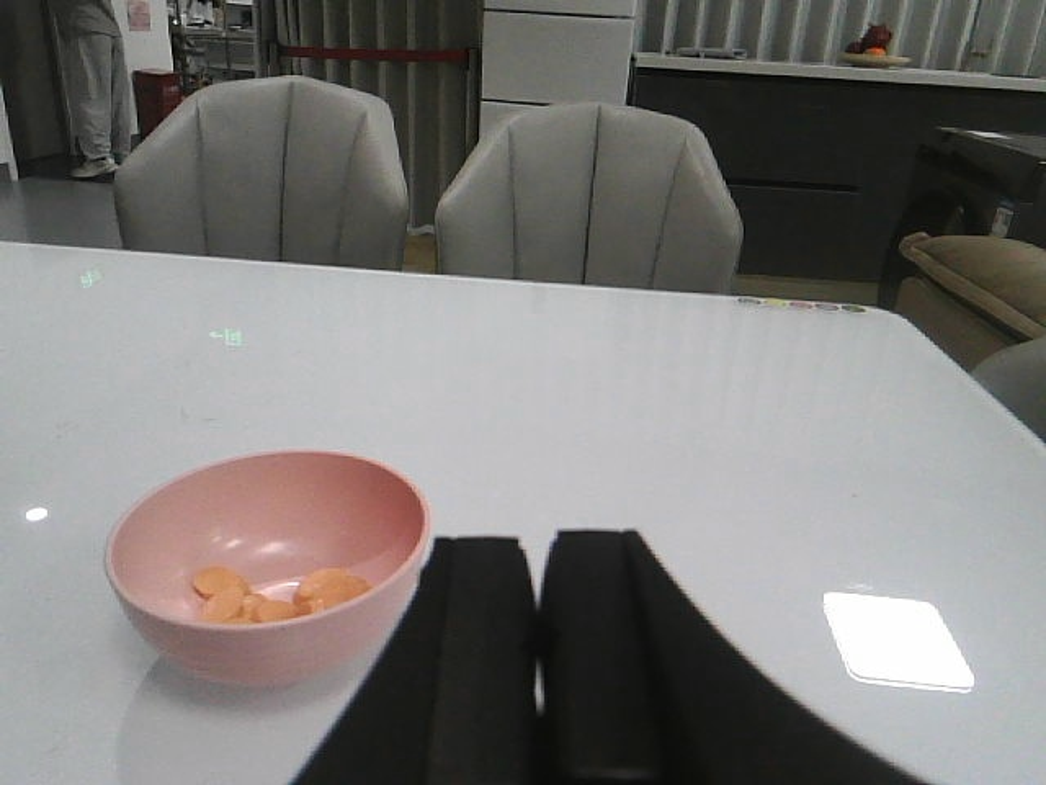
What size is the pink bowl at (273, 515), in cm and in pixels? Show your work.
Physical size ≈ 12.5 cm
Edges: (127, 615), (427, 515)
Size in pixels = √((427 − 127)² + (615 − 515)²) = 316 px
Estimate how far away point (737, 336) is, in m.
0.787
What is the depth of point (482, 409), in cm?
60.4
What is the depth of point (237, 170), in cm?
137.8
